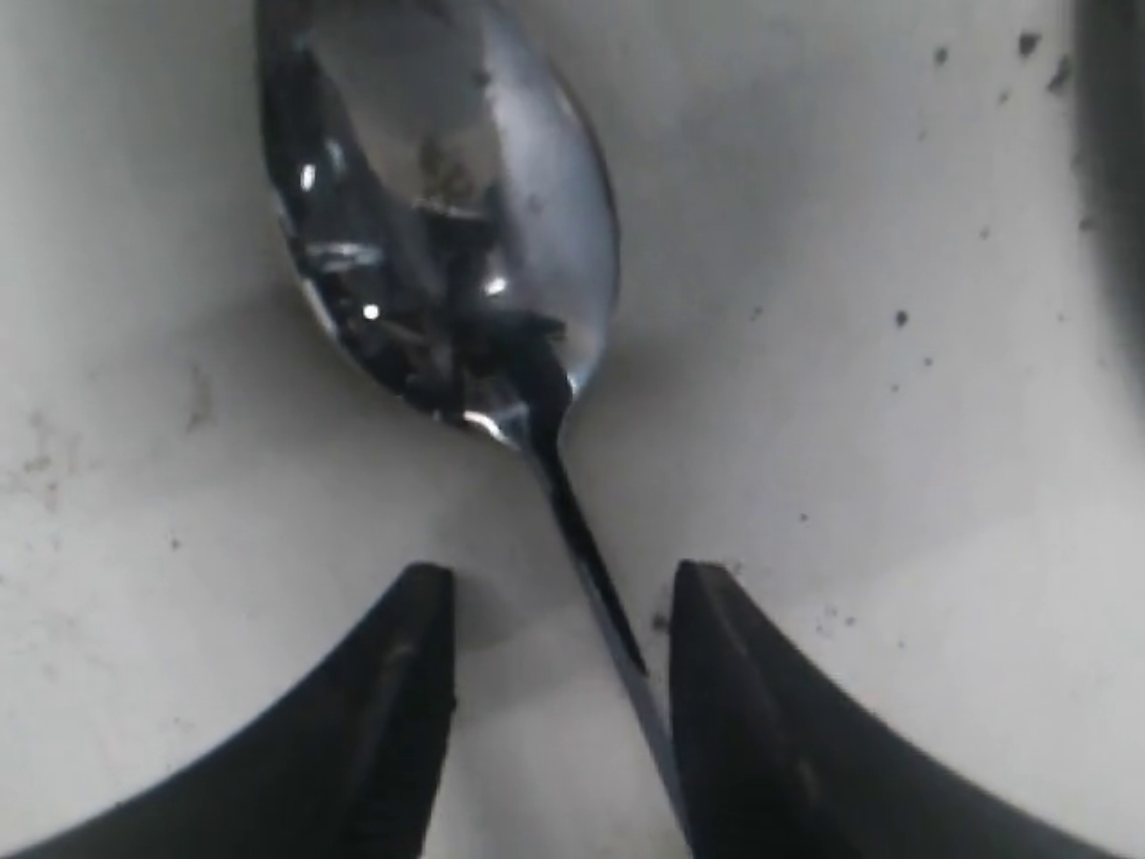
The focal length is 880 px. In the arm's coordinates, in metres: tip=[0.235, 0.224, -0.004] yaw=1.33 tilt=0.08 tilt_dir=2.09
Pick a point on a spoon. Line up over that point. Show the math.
Spoon: at (435, 165)
Spot straight below the gripper: (564, 602)
Offset right in the image ≈ -0.017 m
Offset up in the image ≈ 0.061 m
Image right, in the arm's axes = (cos(yaw), sin(yaw)) = (cos(1.33), sin(1.33)) = (0.238, 0.971)
Image up, in the arm's axes = (-sin(yaw), cos(yaw)) = (-0.971, 0.238)
Move = offset right × image right + offset up × image up = -0.017 × (0.238, 0.971) + 0.061 × (-0.971, 0.238) = (-0.063, -0.002) m
Target = tip + move = (0.235, 0.224) + (-0.063, -0.002) = (0.172, 0.222) m
Distance to move = √((-0.063)² + (-0.002)²) = 0.063 m
Already lined up (within 0.02 m)? 0.063 ≥ 0.02, so no
